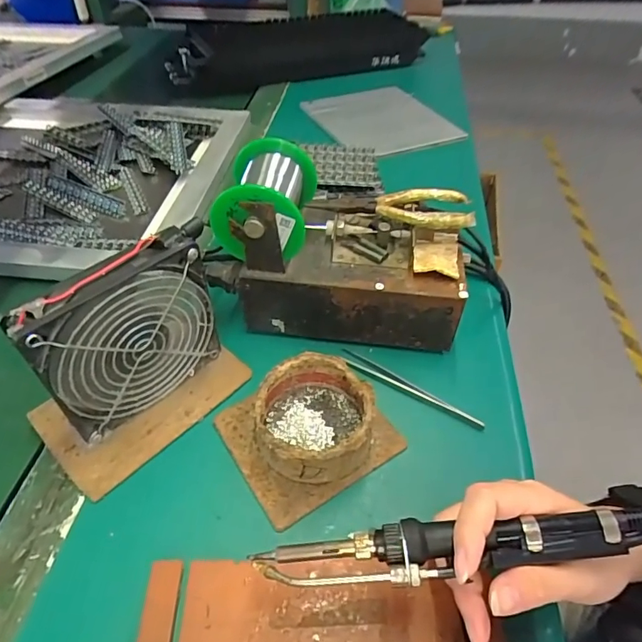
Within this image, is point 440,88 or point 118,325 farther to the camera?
point 440,88

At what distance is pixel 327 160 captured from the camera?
52.6 centimetres

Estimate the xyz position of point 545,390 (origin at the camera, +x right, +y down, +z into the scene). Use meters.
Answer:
(0.742, 0.229, 1.550)

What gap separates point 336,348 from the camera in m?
0.405

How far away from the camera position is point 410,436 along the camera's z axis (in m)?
0.345

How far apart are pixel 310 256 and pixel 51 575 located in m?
0.277

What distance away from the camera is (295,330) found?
15.99 inches

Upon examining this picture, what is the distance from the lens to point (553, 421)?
1474 millimetres

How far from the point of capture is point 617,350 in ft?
5.064

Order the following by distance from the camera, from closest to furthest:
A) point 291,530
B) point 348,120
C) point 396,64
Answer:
point 291,530, point 348,120, point 396,64

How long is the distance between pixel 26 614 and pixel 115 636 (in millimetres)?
59

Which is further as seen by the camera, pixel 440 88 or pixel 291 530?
pixel 440 88

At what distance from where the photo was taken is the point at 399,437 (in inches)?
13.60

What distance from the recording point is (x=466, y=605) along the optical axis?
23.6cm

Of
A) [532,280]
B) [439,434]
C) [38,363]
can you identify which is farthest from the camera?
[532,280]

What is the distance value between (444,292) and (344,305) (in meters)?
0.078

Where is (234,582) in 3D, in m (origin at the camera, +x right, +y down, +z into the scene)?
(-0.051, 0.154, 0.275)

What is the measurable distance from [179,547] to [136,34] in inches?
38.83

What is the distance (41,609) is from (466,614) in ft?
0.780

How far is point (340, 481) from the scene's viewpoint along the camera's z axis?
32.1 centimetres

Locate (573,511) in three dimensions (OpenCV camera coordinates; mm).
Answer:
(130, 99, 242)

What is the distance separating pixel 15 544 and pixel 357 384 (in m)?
0.242

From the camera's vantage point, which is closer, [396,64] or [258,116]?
[258,116]
